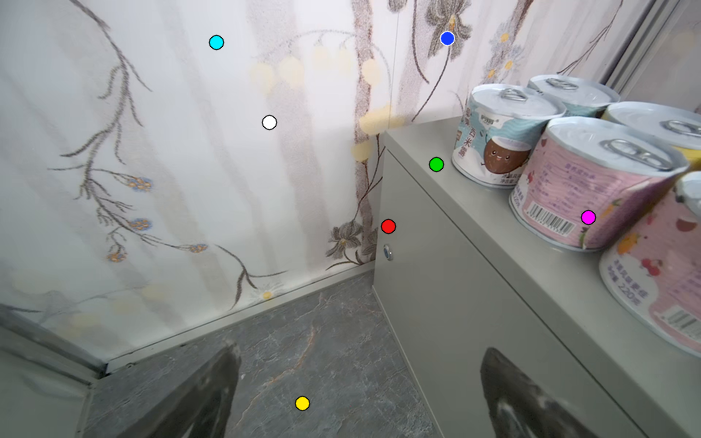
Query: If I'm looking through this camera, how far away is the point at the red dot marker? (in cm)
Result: 37.6
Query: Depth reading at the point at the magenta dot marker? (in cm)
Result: 16.0
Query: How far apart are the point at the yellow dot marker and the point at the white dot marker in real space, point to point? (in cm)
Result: 41.5
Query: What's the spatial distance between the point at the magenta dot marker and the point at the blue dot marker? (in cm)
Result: 34.5
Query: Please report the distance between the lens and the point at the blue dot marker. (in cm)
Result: 38.4
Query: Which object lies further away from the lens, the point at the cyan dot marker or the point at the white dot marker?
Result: point at the white dot marker
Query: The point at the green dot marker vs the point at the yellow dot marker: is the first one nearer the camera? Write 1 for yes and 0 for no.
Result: 1
